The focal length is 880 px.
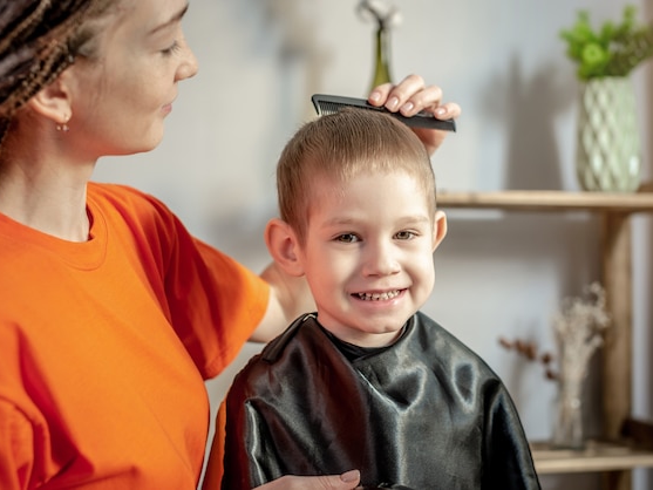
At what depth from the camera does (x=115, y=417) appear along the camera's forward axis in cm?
113

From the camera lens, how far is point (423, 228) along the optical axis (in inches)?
49.7

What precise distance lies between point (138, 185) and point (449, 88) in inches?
39.9

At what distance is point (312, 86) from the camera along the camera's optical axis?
2735mm

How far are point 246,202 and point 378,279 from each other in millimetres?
1514

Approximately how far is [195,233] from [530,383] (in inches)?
46.6

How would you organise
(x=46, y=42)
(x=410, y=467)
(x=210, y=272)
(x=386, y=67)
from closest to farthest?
(x=46, y=42)
(x=410, y=467)
(x=210, y=272)
(x=386, y=67)

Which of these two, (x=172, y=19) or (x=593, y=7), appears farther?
(x=593, y=7)

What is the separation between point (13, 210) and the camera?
1.15 m

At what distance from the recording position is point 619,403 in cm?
282

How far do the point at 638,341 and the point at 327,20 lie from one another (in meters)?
1.46

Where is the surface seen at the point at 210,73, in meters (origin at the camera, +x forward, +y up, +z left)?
(2.66, 0.52, 0.35)

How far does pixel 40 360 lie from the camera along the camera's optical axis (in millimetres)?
1073

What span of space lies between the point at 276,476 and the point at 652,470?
2066 mm

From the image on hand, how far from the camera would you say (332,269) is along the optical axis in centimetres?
125

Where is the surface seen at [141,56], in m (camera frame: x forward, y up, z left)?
(1.16, 0.25, 0.24)

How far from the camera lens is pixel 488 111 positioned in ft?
9.26

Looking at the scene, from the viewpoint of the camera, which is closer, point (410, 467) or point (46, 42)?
point (46, 42)

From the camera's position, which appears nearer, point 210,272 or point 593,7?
point 210,272

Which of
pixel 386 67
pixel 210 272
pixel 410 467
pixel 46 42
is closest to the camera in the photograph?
pixel 46 42

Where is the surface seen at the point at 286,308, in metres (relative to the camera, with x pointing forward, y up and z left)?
(1.67, -0.12, 0.08)

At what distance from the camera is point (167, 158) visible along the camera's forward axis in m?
2.64

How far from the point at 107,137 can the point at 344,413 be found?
0.51 metres
